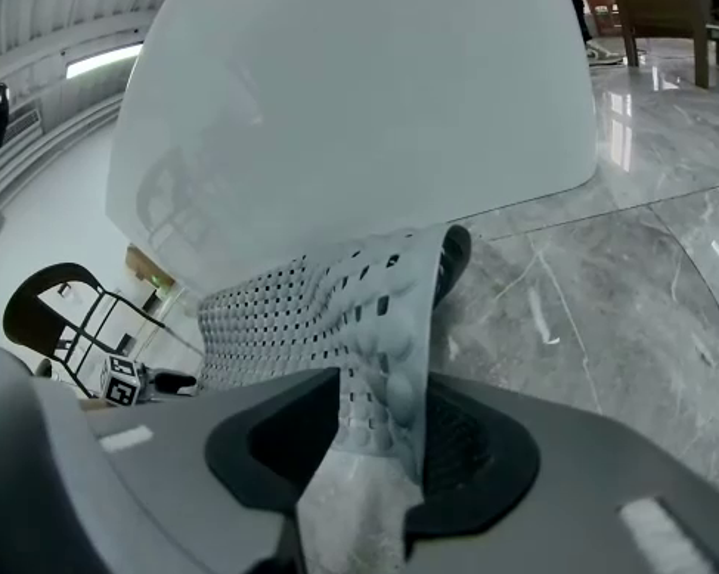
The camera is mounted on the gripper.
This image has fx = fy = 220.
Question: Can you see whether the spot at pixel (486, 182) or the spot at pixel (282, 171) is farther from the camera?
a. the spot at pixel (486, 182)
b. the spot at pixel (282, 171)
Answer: b

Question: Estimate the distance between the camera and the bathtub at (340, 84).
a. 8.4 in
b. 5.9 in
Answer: a

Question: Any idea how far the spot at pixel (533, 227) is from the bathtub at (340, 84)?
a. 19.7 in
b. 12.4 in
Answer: b

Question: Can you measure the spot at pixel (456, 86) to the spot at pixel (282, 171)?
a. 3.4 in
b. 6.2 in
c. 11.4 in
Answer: c

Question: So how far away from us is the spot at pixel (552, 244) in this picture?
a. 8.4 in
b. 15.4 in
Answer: a

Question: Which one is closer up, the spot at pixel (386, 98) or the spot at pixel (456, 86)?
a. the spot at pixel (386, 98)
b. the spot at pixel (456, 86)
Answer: b

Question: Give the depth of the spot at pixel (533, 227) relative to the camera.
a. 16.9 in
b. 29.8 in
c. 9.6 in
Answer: c

